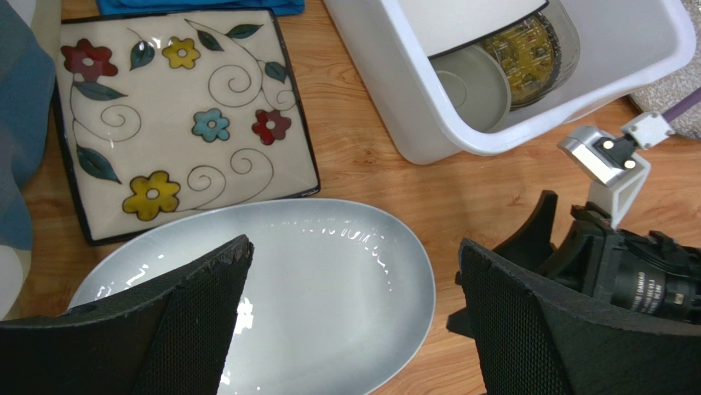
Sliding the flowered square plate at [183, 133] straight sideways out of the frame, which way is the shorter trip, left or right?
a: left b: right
a
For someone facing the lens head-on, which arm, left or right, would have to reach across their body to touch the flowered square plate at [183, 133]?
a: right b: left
b
